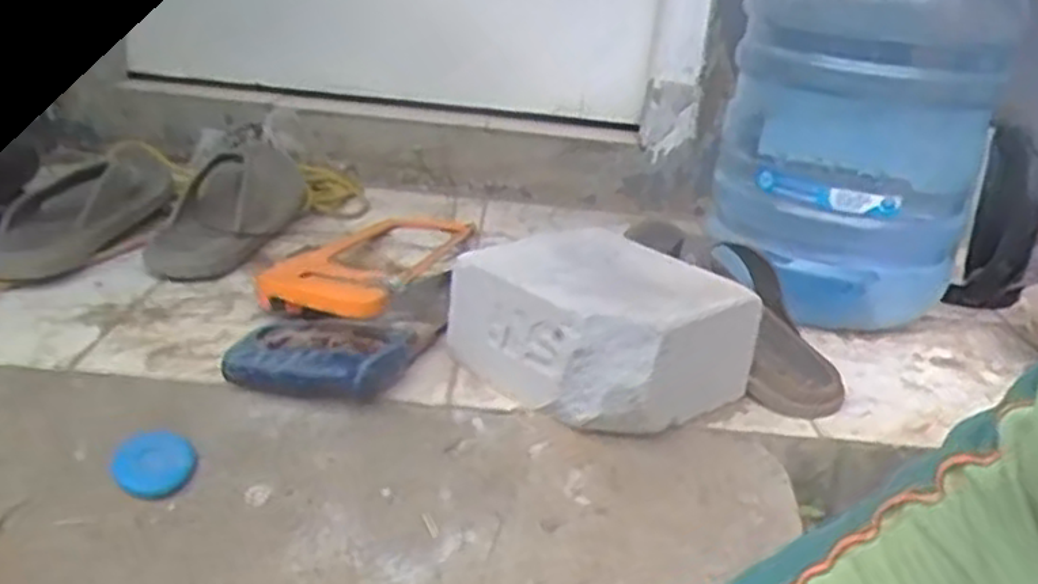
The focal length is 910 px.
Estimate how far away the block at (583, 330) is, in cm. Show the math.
Edge pixels: (451, 274), (745, 388)
Physical size ≈ 26.8 cm
Size in the image = sqrt((745 - 451)^2 + (388 - 274)^2) = 315 px
Depth = focal length * physical size / size in the image = 910 * 26.8 / 315 = 77.4 cm
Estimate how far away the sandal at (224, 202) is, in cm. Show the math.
Edge pixels: (150, 273), (291, 157)
Physical size ≈ 20.3 cm
Size in the image = sqrt((291 - 150)^2 + (273 - 157)^2) = 183 px
Depth = focal length * physical size / size in the image = 910 * 20.3 / 183 = 100.9 cm
